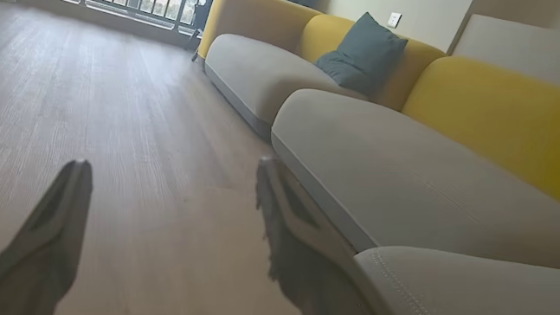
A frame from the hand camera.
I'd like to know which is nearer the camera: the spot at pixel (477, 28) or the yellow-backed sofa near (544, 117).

The yellow-backed sofa near (544, 117)

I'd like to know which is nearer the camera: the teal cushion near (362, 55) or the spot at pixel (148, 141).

The spot at pixel (148, 141)

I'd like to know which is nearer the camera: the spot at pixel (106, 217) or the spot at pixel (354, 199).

The spot at pixel (106, 217)

